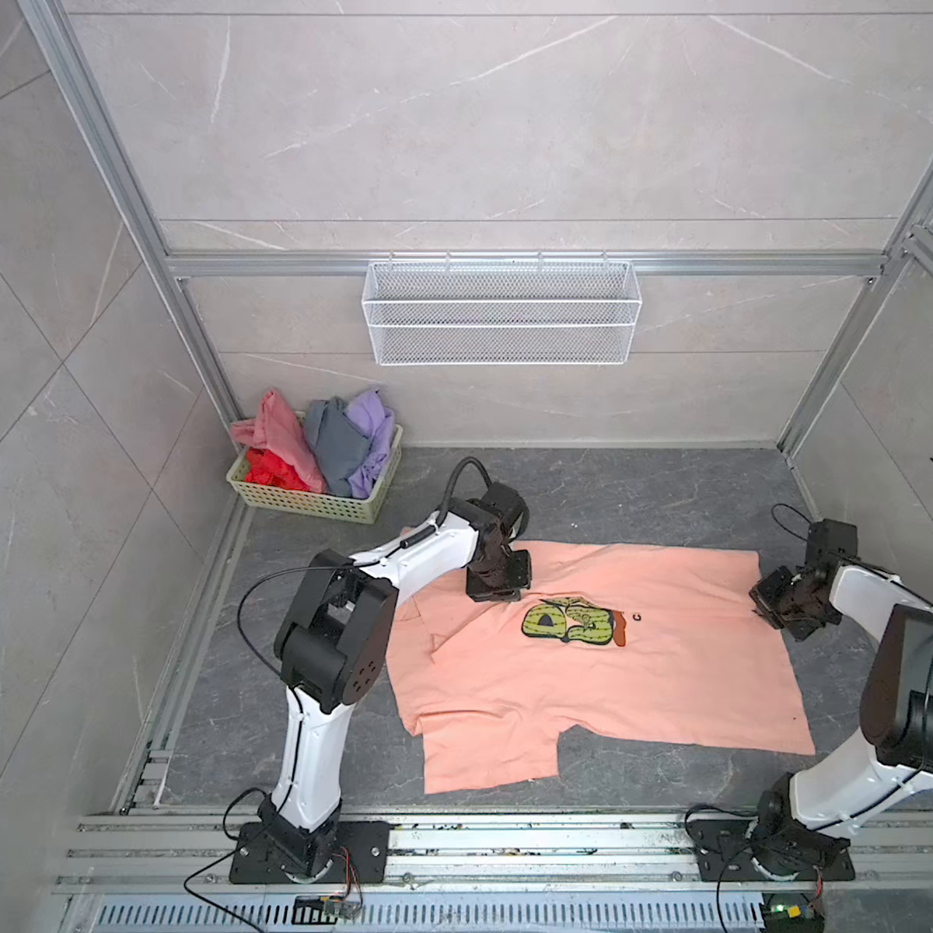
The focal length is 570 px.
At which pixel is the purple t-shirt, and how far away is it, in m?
(367, 414), 1.081 m
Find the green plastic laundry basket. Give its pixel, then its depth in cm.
(363, 509), 105.2 cm
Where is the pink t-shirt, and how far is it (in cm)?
(277, 431), 107.3 cm
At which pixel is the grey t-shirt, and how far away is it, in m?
(337, 446), 1.090 m
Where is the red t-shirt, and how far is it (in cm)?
(261, 467), 101.1 cm
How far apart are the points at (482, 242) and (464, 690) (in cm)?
72.1
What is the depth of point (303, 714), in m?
0.569
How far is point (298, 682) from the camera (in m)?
0.572
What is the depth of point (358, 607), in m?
0.532
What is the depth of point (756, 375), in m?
1.122
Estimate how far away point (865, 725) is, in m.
0.516
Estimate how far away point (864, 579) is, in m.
0.641
